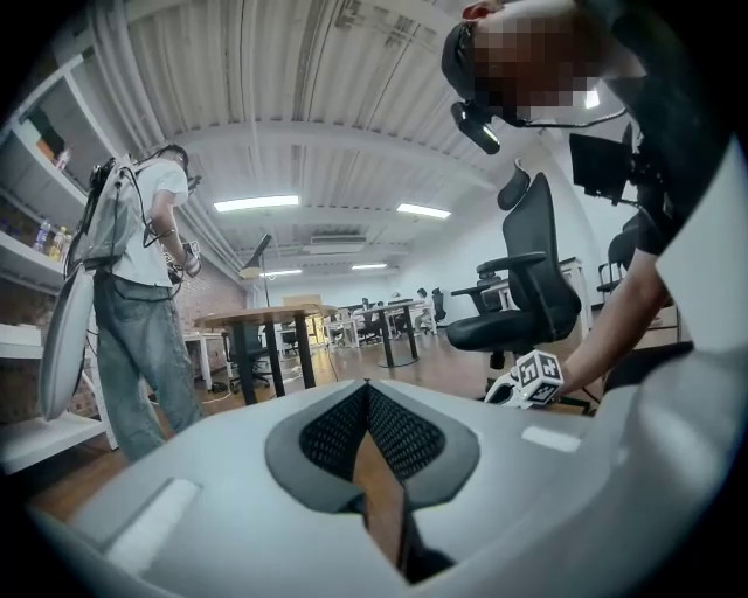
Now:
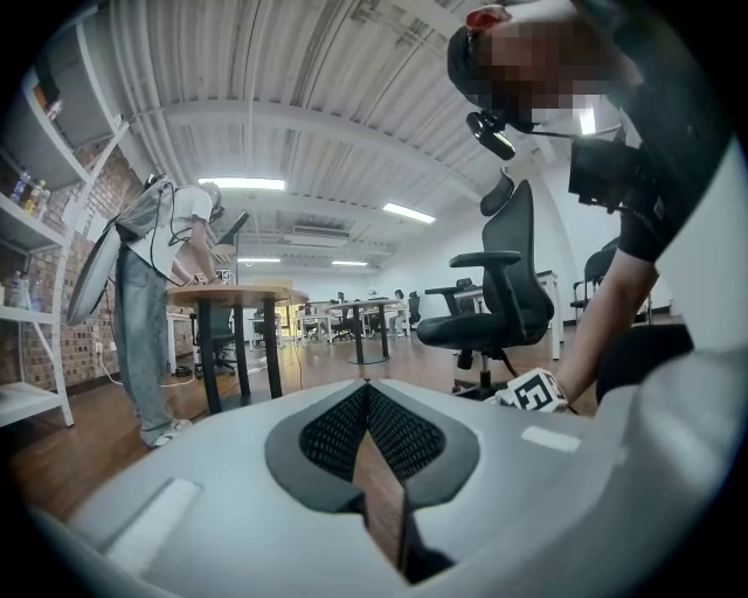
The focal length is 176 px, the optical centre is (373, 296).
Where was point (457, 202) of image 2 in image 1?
[470, 193]
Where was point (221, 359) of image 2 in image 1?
[254, 372]
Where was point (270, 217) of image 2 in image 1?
[287, 231]
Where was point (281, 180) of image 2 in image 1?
[293, 195]
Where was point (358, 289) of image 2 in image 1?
[380, 290]
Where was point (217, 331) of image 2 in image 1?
[250, 346]
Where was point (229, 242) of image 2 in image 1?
[256, 265]
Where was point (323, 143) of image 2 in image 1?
[329, 153]
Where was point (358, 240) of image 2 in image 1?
[375, 242]
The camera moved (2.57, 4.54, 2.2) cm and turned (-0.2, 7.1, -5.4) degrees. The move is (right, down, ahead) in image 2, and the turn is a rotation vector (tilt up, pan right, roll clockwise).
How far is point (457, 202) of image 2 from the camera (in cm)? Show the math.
Match in image 1: (470, 193)
Lens distortion: too large to triangulate
Estimated depth ≈ 376.2 cm
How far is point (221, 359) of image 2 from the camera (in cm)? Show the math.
Match in image 1: (254, 372)
Lens distortion: too large to triangulate
Estimated depth ≈ 175.4 cm
